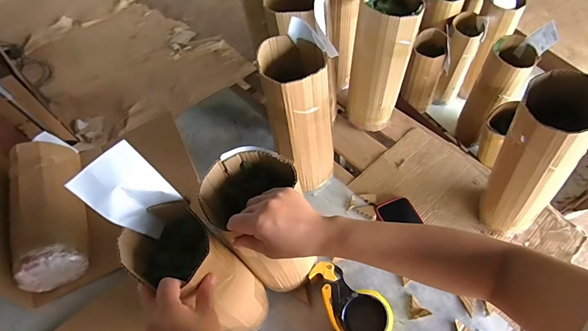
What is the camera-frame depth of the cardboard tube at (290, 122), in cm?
65.9
